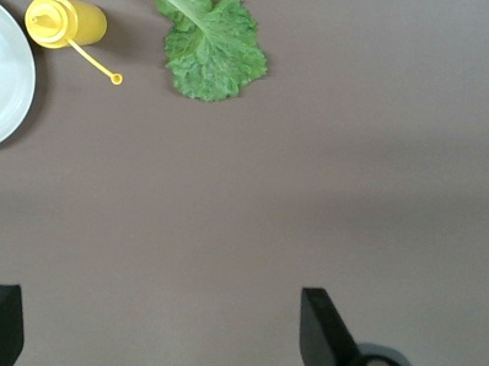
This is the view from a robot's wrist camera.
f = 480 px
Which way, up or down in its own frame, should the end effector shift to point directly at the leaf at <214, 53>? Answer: up
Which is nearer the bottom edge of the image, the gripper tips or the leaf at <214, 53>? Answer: the gripper tips
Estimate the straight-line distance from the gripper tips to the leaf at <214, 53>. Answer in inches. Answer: 16 inches
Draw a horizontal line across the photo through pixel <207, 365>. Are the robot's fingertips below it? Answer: no
